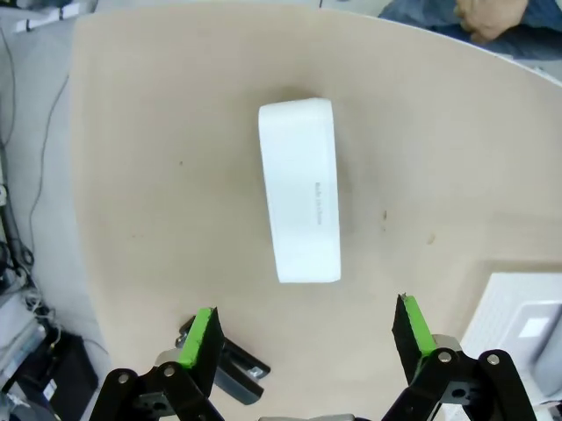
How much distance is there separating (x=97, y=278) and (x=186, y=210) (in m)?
0.15

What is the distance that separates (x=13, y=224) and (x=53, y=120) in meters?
0.69

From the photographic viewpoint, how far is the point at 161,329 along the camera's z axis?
1.151ft

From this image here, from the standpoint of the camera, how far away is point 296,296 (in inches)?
12.75

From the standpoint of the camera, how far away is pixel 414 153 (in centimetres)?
26.0

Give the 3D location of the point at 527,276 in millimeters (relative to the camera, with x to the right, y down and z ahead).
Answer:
(283, 59, 296)

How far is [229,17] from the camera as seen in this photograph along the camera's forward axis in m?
0.22

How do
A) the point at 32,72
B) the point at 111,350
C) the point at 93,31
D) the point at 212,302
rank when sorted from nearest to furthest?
the point at 93,31, the point at 212,302, the point at 111,350, the point at 32,72

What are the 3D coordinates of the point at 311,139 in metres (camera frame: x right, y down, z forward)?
(0.015, -0.054, 0.190)

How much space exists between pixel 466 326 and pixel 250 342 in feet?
0.88

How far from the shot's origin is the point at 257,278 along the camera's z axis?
1.035 feet

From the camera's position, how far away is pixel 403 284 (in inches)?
12.45

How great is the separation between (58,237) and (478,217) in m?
1.69

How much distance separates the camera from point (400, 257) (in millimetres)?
303

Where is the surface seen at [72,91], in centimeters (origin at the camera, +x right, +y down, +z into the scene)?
(-20.8, -13.1, 23.8)

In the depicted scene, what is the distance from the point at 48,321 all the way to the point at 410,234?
2.13 m

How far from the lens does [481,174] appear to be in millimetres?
265

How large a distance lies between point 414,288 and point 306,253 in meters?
0.16

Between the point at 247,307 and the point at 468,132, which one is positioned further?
the point at 247,307

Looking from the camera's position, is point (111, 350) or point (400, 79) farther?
point (111, 350)

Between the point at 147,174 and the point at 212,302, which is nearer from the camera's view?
the point at 147,174

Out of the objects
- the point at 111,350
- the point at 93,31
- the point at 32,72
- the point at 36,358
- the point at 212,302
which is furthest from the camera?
the point at 36,358

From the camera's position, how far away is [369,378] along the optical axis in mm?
379
